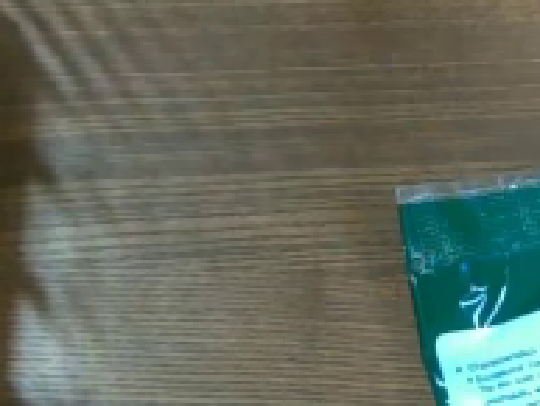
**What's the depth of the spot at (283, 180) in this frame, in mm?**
289 millimeters

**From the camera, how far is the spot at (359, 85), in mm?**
295 millimeters

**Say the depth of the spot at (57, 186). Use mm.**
293 millimeters

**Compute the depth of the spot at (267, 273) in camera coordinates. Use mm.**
282 millimeters

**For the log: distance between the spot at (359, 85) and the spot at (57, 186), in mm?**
102 millimeters

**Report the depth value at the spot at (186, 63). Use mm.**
301 millimeters

